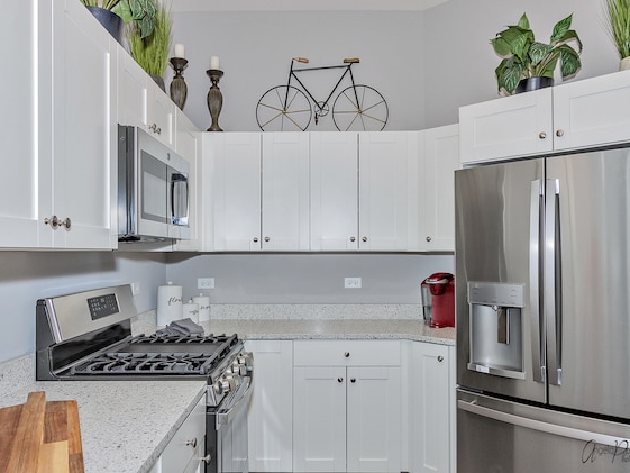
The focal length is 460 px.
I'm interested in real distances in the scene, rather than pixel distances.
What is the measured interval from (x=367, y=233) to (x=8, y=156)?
7.15 feet

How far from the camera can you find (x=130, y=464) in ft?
3.21

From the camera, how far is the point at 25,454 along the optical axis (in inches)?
37.6

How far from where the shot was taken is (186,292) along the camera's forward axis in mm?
3266

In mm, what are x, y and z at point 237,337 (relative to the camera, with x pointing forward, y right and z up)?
(2377, -402, -524)

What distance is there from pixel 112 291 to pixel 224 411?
0.89 metres

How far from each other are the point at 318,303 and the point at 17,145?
2371 millimetres

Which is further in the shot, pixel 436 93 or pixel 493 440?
pixel 436 93

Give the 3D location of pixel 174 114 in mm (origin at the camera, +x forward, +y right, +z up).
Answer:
(2431, -748, 652)

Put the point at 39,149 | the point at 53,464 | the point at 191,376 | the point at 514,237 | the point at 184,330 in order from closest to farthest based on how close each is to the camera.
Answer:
the point at 53,464 → the point at 39,149 → the point at 191,376 → the point at 514,237 → the point at 184,330

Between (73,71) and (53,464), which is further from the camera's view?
(73,71)

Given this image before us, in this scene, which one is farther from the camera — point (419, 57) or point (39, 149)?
point (419, 57)

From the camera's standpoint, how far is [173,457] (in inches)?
49.7

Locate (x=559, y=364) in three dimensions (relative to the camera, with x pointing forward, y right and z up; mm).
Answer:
(1912, 996, -521)

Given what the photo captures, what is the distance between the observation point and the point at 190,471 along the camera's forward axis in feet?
4.70

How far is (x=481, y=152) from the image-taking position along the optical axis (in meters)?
2.29

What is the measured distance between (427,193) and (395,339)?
3.02 feet

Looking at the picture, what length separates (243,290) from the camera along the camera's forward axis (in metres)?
3.26

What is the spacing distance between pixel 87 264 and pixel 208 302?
3.64 feet

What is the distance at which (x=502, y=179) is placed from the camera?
210cm

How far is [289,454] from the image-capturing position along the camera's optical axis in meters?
2.65

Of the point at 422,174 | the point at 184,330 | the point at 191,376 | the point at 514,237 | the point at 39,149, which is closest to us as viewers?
the point at 39,149

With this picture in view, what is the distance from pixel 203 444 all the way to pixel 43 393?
21.9 inches
